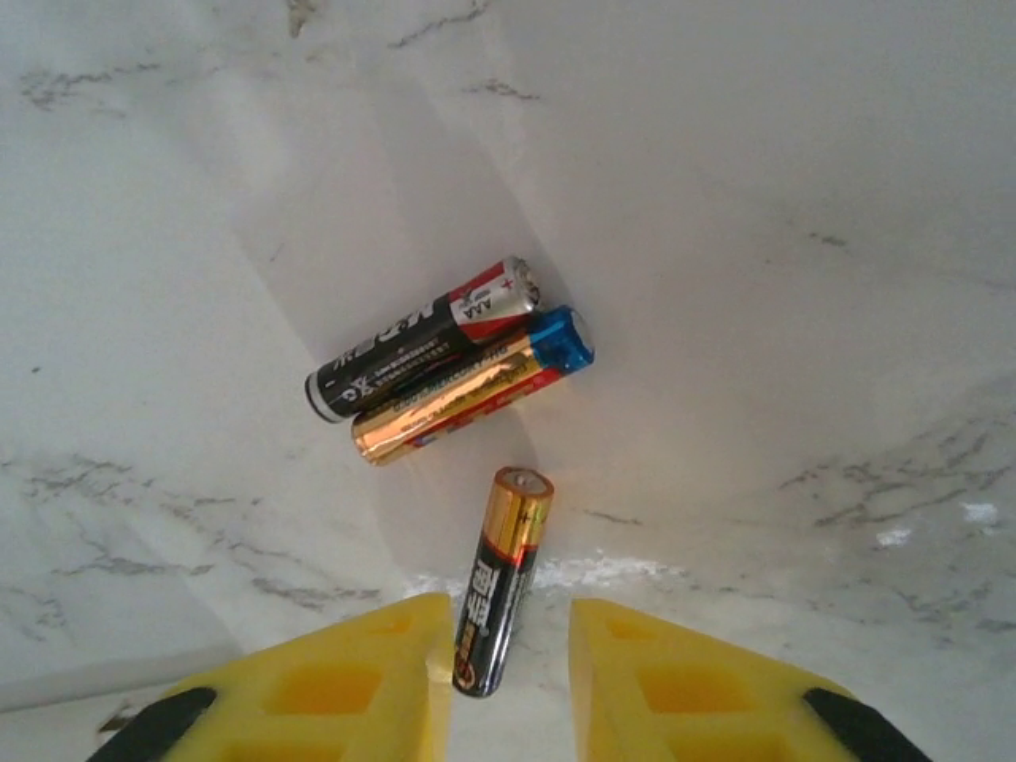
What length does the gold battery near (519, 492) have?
1.5 cm
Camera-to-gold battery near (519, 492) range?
10.2 cm
